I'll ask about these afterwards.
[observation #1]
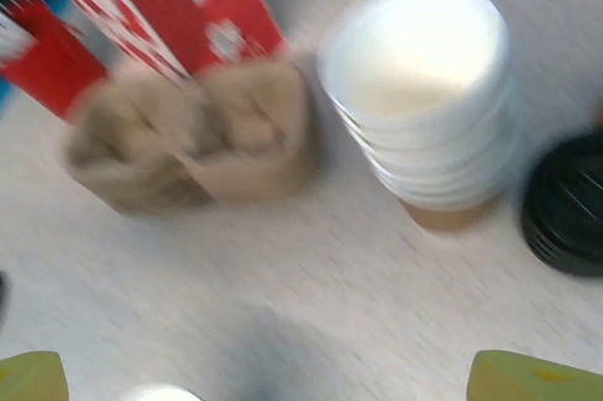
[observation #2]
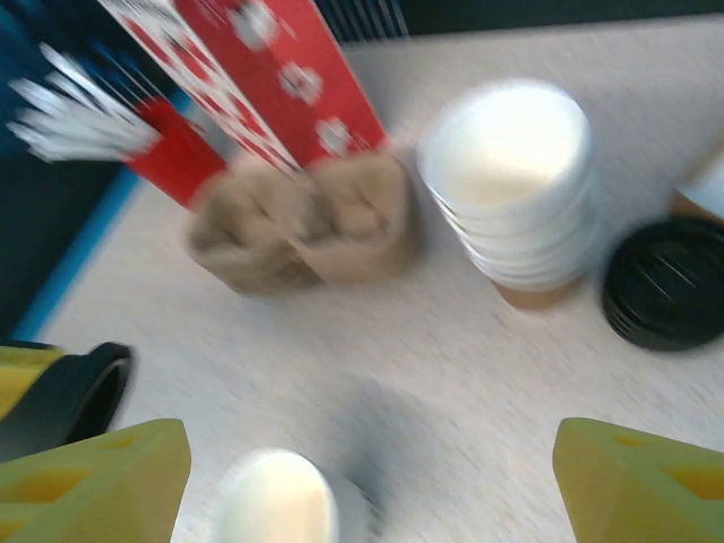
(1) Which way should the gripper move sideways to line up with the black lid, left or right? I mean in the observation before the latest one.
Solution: Right.
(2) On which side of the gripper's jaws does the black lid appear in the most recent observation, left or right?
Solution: Right.
